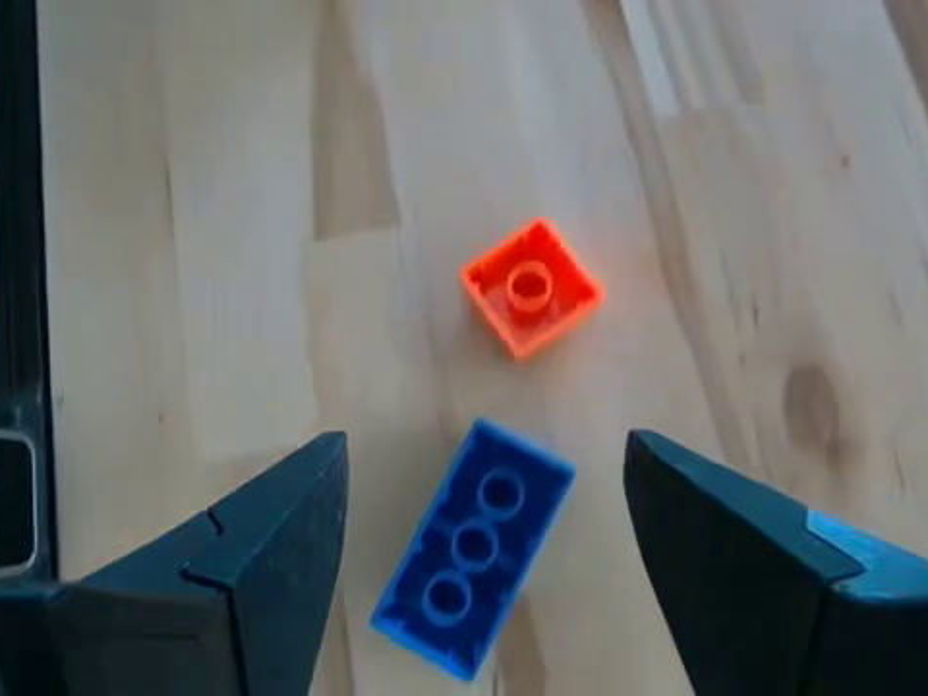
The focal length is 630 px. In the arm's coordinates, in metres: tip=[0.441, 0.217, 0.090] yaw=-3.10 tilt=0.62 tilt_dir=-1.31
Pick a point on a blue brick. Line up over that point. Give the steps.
Blue brick: pixel (478, 548)
Where the gripper would land: (509, 474)
Offset right in the picture ≈ -0.009 m
Offset up in the picture ≈ -0.021 m
Picture right, in the arm's axes = (cos(yaw), sin(yaw)) = (cos(-3.10), sin(-3.10)) = (-0.999, -0.042)
Picture up, in the arm's axes = (-sin(yaw), cos(yaw)) = (0.042, -0.999)
Move = offset right × picture right + offset up × picture up = -0.009 × (-0.999, -0.042) + (-0.021) × (0.042, -0.999) = (0.008, 0.021) m
Target = tip + move = (0.441, 0.217) + (0.008, 0.021) = (0.449, 0.238) m
Length of the move = √(0.008² + 0.021²) = 0.022 m
Lined up already (within 0.02 m)? 0.022 ≥ 0.02, so no
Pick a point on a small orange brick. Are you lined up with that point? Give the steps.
Small orange brick: pixel (532, 289)
Where the gripper would land: (509, 474)
Offset right in the picture ≈ 0.008 m
Offset up in the picture ≈ 0.056 m
Picture right, in the arm's axes = (cos(yaw), sin(yaw)) = (cos(-3.10), sin(-3.10)) = (-0.999, -0.042)
Picture up, in the arm's axes = (-sin(yaw), cos(yaw)) = (0.042, -0.999)
Move = offset right × picture right + offset up × picture up = 0.008 × (-0.999, -0.042) + 0.056 × (0.042, -0.999) = (-0.006, -0.056) m
Target = tip + move = (0.441, 0.217) + (-0.006, -0.056) = (0.435, 0.161) m
Length of the move = √((-0.006)² + (-0.056)²) = 0.056 m
Lined up (within 0.02 m)? 0.056 ≥ 0.02, so no
